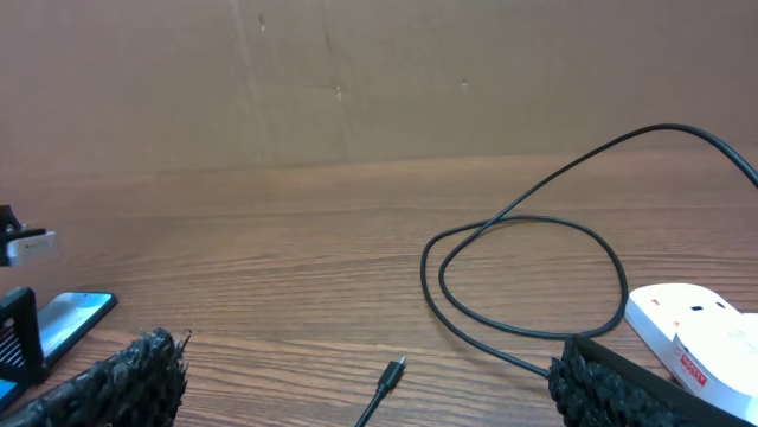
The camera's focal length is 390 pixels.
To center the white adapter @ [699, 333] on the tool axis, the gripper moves 21 cm to the right and 10 cm down.
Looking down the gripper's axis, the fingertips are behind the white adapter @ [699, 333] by 12 cm.
